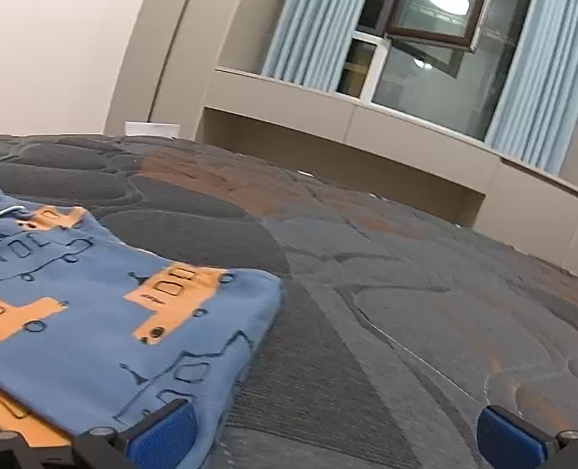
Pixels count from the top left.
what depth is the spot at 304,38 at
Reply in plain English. Estimated at 7.3 feet.
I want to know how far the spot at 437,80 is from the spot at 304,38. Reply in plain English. Roughly 2.7 feet in a straight line.
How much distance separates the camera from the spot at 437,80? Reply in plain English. Depth: 7.9 feet.
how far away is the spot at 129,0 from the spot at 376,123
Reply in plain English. Roughly 4.5 feet in a straight line.
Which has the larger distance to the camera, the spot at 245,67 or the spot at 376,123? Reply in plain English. Farther: the spot at 245,67
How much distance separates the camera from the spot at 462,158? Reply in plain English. Estimated at 5.7 feet.
